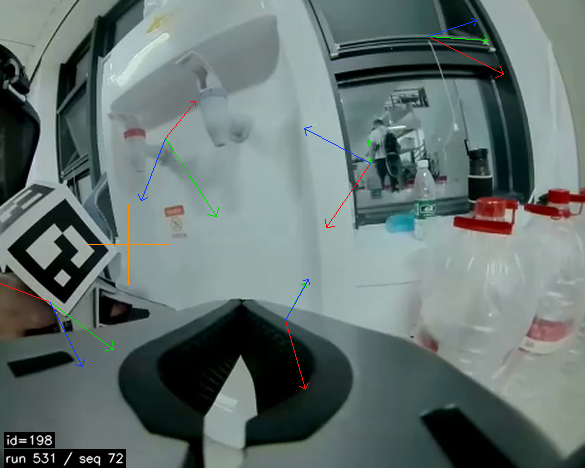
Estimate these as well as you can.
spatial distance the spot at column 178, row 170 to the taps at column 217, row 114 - 10.4 centimeters.
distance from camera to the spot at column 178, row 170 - 18.9 centimeters.
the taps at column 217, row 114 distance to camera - 12.1 centimeters.
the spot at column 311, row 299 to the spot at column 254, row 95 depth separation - 4.6 centimeters.
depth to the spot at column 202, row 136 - 17.3 centimeters.
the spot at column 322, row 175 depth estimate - 14.0 centimeters.
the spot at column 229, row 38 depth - 11.4 centimeters.
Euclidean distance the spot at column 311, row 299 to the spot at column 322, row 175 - 12.5 centimeters.
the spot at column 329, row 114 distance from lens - 12.6 centimeters.
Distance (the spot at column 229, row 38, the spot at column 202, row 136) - 10.3 centimeters.
